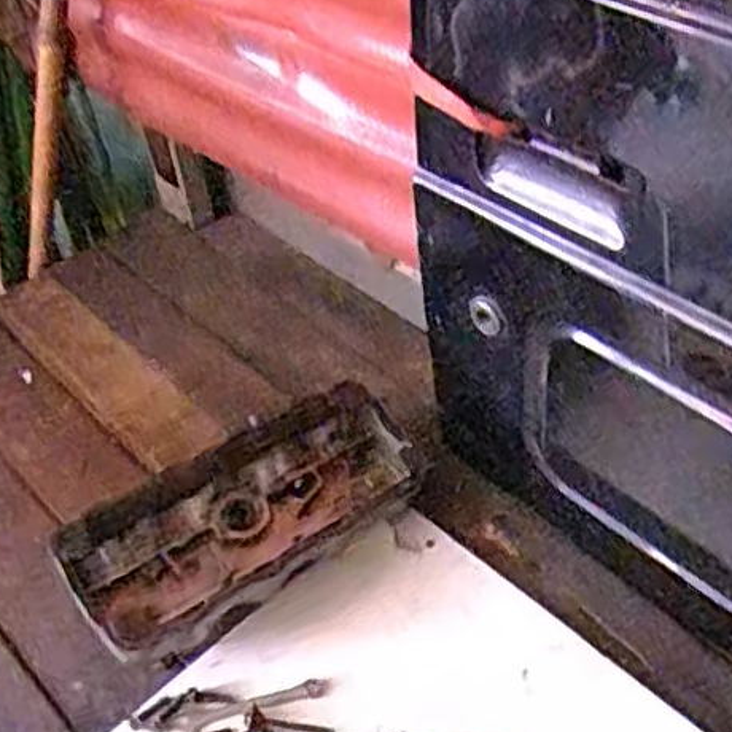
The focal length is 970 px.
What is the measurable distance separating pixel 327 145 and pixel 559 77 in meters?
0.40

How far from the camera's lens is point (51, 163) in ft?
4.32

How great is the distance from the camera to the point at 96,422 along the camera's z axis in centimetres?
105.0

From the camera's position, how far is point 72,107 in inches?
49.29

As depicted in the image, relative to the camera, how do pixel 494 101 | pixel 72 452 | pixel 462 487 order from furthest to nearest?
pixel 72 452
pixel 462 487
pixel 494 101

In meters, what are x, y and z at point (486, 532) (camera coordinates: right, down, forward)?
(0.109, 0.150, 0.869)

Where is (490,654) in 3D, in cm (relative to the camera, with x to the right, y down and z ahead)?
(10.3, 23.8, 79.3)

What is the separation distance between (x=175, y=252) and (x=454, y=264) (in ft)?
1.82

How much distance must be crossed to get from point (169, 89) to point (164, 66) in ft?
0.14

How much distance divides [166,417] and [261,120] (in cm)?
33.4

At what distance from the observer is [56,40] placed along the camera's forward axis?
3.754 ft

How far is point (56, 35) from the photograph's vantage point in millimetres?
1134

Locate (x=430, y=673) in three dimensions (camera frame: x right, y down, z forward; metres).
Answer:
(0.053, 0.250, 0.782)

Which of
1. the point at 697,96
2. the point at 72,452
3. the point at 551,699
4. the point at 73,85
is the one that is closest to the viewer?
the point at 697,96

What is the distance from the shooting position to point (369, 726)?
754 mm

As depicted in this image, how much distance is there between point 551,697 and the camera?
0.77 m

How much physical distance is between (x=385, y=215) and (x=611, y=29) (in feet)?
1.42

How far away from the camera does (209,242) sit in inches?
47.23

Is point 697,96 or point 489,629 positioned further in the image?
point 489,629

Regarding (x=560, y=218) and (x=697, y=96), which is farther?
(x=560, y=218)

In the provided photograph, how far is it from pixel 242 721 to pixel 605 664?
0.29 m

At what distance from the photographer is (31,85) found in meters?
1.16

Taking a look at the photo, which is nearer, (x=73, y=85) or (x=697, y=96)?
(x=697, y=96)
